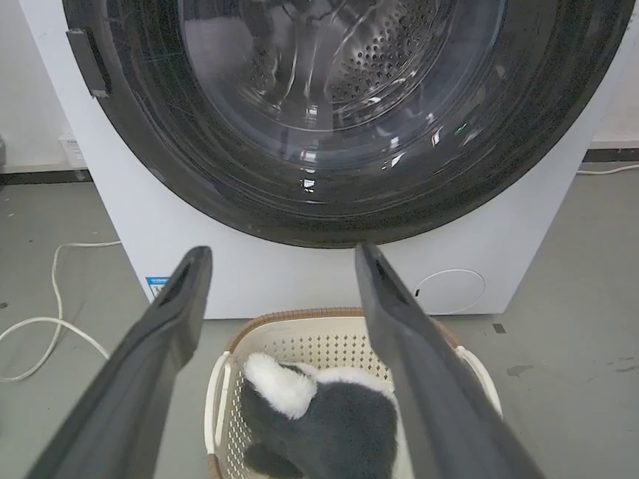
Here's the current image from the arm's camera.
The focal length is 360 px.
Measured from the camera, the washing machine door located at (344, 81) is 16.3 in away.
From the lens, the surface at (188, 213) is about 18.7 in away.
As the crow flies, the washing machine door located at (344, 81) to the surface at (66, 175) is 41.0 in.
In camera coordinates, the surface at (211, 64) has a depth of 14.8 in.
In this image, the depth of the surface at (127, 270) is roughly 30.2 in.
A straight line from the surface at (7, 233) to the surface at (106, 69) would be 34.1 in long.
The range from the camera to the surface at (106, 69) is 12.7 in.
